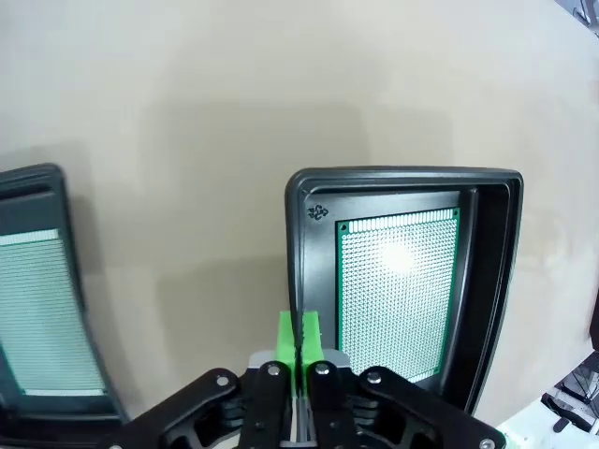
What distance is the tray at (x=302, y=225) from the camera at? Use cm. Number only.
12.1
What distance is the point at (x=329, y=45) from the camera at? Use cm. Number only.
20.4
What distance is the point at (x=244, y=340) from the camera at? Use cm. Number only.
21.9
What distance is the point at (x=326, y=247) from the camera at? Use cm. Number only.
15.2
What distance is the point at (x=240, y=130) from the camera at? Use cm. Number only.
19.6
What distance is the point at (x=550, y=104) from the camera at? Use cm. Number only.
29.0
